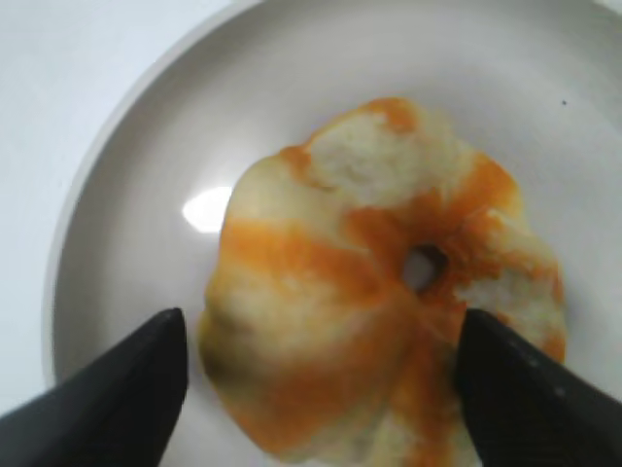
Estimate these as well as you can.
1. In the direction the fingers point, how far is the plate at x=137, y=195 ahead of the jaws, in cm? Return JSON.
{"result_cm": 4}
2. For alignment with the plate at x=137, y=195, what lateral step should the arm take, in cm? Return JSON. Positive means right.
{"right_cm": -6}
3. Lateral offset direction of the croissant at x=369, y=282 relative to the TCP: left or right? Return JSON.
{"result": "right"}
